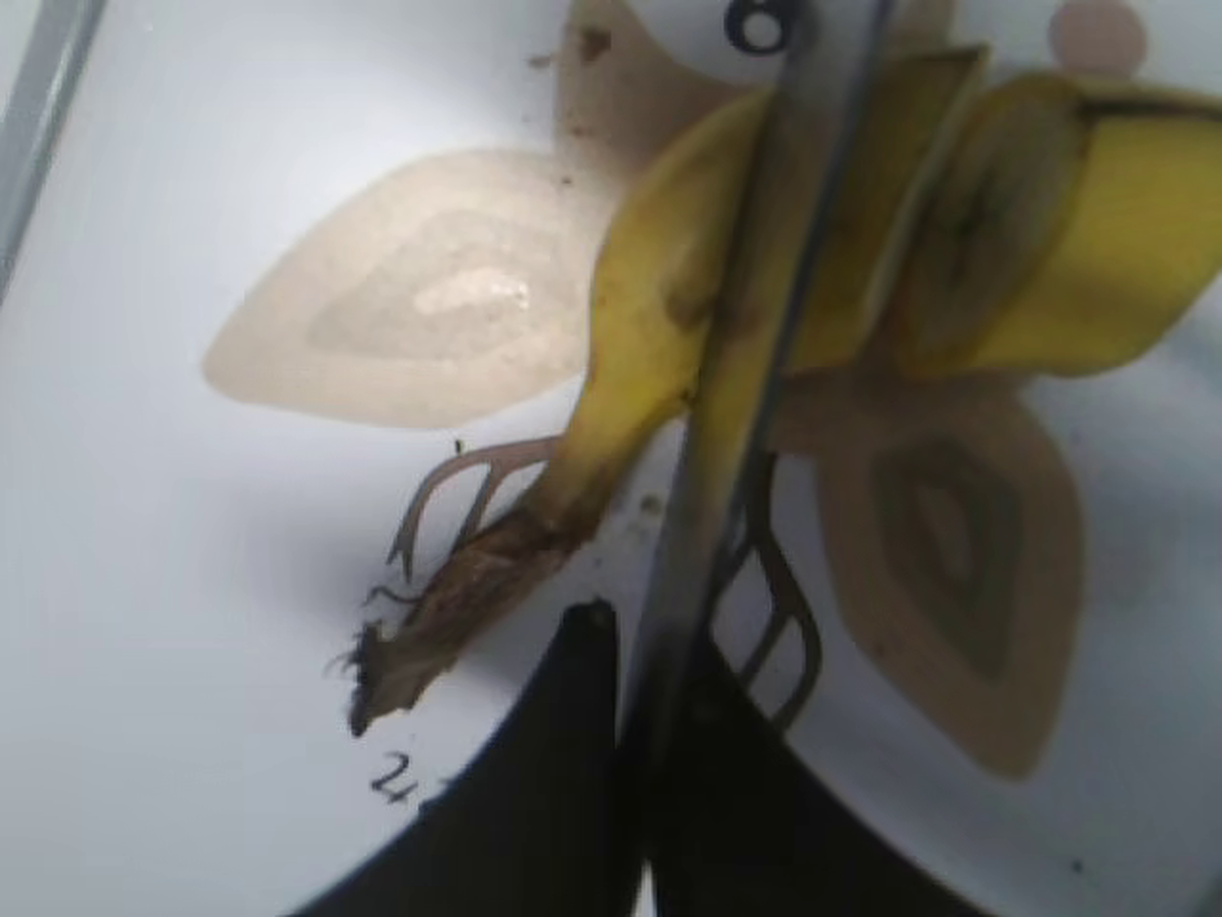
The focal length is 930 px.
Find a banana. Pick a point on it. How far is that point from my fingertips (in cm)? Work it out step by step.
Where the fingertips would meet: pixel (633, 682), depth ≈ 12.0 cm
Banana: pixel (1066, 243), depth ≈ 10.2 cm
Ahead = object depth - fingertip depth = 10.2 - 12.0 = -1.8 cm
Right of the fingertips ≈ 4.6 cm
Down from the fingertips ≈ -5.2 cm
Straight-line distance = sqrt(ahead^2 + right^2 + down^2) = sqrt((-1.8)^2 + 4.6^2 + (-5.2)^2) = 7.2 cm
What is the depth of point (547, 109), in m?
0.127
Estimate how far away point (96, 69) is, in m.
0.128
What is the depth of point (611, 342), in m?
0.122
